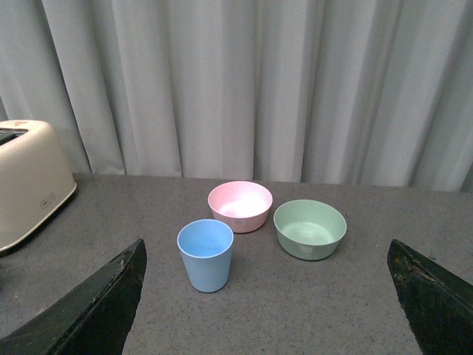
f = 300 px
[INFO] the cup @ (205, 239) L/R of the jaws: left
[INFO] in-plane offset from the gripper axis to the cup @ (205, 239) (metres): left by 0.06, then down by 0.23
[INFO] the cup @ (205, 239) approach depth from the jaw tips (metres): 0.27
